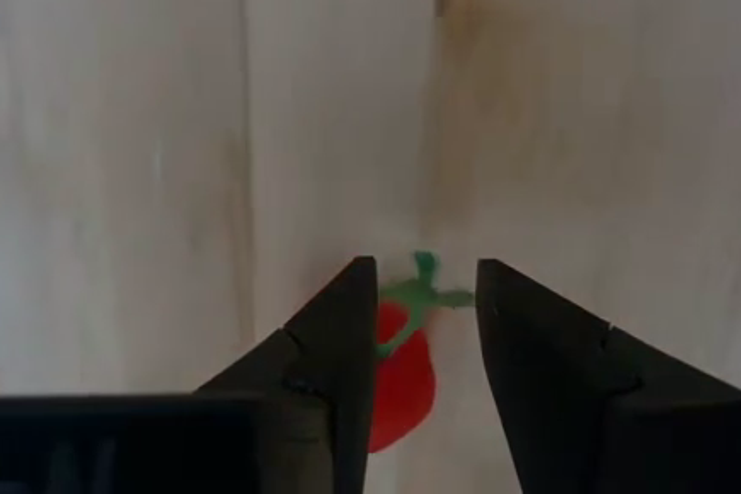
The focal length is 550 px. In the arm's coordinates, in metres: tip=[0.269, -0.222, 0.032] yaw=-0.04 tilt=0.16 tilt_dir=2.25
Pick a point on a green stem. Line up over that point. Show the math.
Green stem: pixel (428, 290)
Where the gripper would land: (431, 228)
Gap right in the image: about 0.000 m
Gap up in the image: about -0.019 m
Image right, in the arm's axes = (cos(yaw), sin(yaw)) = (cos(-0.04), sin(-0.04)) = (0.999, -0.040)
Image up, in the arm's axes = (-sin(yaw), cos(yaw)) = (0.040, 0.999)
Move = gap right * image right + gap up * image up = 0.000 * (0.999, -0.040) + (-0.019) * (0.040, 0.999) = (-0.001, -0.019) m
Goal = tip + move = (0.269, -0.222) + (-0.001, -0.019) = (0.268, -0.241) m
Length of the move = sqrt((-0.001)^2 + (-0.019)^2) = 0.019 m
Lined up before moving (within 0.02 m)? 0.019 < 0.02, so yes
